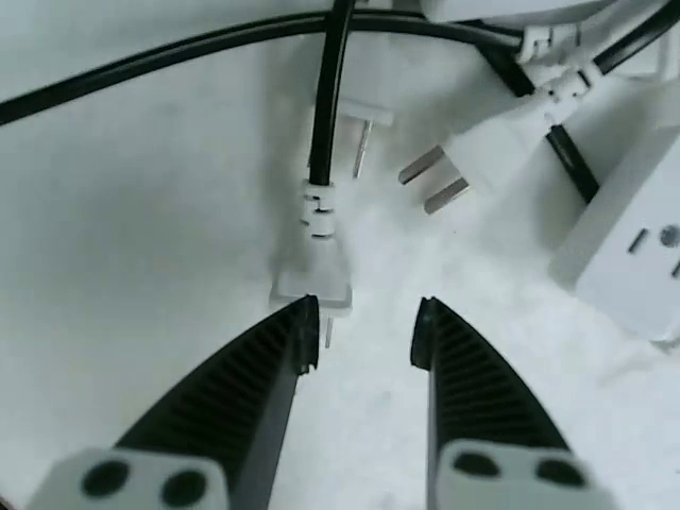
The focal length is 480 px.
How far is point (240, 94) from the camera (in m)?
0.127
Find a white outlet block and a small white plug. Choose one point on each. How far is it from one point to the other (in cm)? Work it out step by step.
White outlet block: at (619, 257), depth ≈ 11.6 cm
Small white plug: at (315, 268), depth ≈ 13.6 cm
Gap across the image ≈ 7.5 cm
Depth gap = 13.6 - 11.6 = 2.0 cm
Distance = √(gap across the image² + depth gap²) = √(7.5² + 2.0²) = 7.8 cm
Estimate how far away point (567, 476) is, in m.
0.073
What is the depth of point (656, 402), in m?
0.160
